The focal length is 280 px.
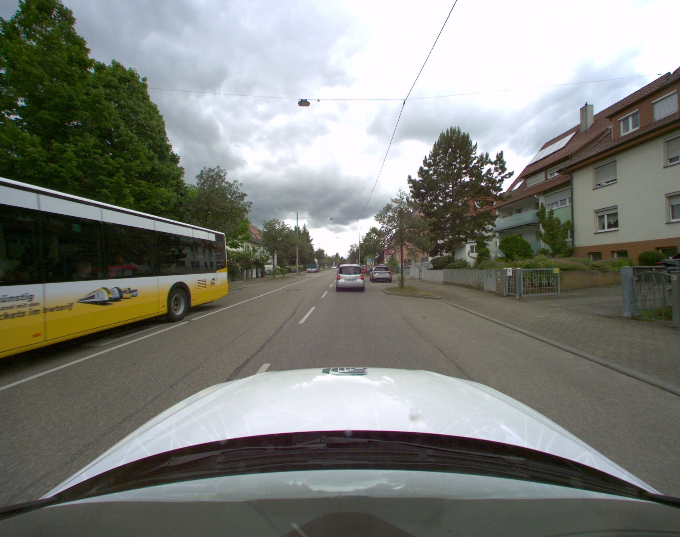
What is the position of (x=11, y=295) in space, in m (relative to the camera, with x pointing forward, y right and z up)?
(4.01, -4.73, -0.38)

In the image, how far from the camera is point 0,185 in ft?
12.9

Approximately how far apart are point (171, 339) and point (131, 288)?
1.44 metres

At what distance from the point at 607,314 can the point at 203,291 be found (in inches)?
468

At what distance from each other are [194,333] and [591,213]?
78.6 ft

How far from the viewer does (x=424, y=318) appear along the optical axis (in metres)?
8.01

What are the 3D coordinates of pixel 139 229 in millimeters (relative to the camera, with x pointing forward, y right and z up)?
(6500, -4723, 912)

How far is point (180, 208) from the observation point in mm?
15186

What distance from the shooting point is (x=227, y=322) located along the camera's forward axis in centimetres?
781

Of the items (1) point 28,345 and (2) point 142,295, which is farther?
(2) point 142,295

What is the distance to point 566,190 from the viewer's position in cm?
2163

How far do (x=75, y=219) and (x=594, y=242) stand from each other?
83.0 feet

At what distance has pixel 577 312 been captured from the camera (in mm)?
7869

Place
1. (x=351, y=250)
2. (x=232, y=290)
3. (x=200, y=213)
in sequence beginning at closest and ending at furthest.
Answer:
(x=232, y=290) → (x=200, y=213) → (x=351, y=250)

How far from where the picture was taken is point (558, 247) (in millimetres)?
19692

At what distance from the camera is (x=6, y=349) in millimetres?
3930

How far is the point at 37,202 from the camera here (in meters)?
4.36

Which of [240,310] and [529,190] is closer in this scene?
[240,310]

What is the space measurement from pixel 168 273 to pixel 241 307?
113 inches

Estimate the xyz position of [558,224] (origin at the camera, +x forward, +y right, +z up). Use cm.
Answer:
(1948, 1545, 311)

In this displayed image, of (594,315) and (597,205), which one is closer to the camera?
(594,315)

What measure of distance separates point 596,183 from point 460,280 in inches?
450

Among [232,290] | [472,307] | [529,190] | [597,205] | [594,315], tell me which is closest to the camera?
[594,315]
